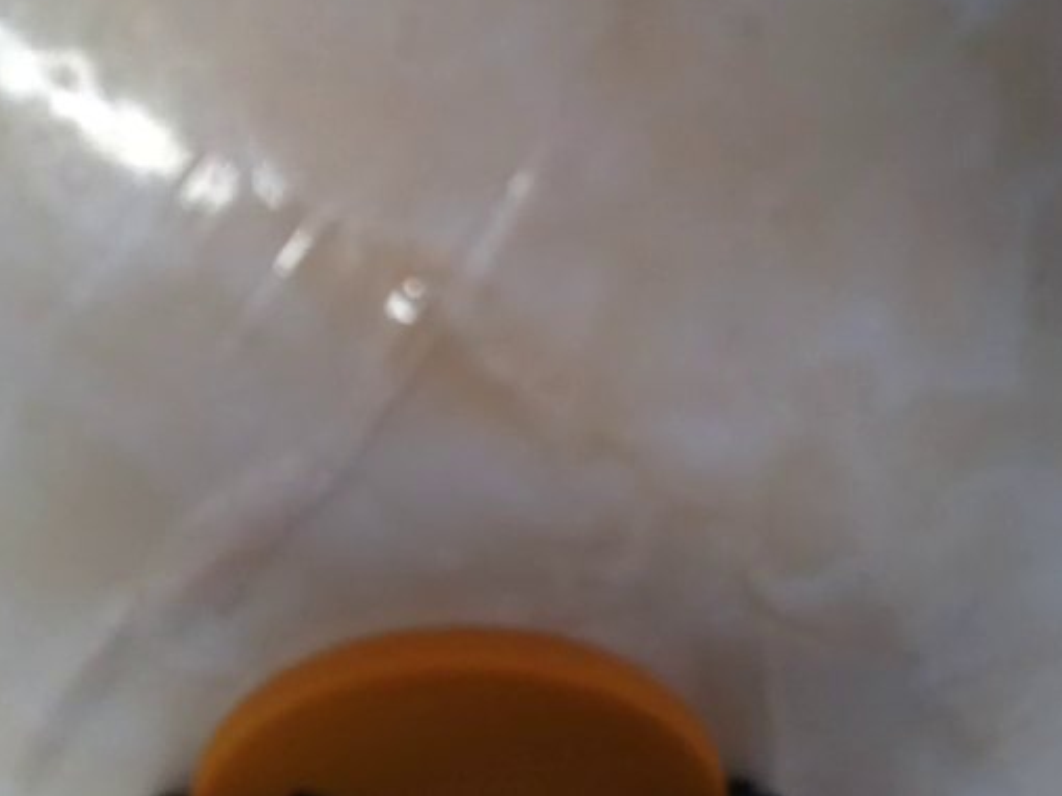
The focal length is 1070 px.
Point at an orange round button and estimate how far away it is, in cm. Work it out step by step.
Pixel: (443, 715)
Edges: (229, 717), (694, 717)
Span in pixels = 694 - 229 = 465 px
Physical span ≈ 3.9 cm
Depth = focal length × physical span / span in pixels = 1070 × 3.9 / 465 = 9.0 cm
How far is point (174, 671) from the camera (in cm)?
8.3
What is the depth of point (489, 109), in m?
0.07
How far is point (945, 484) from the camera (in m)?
0.08
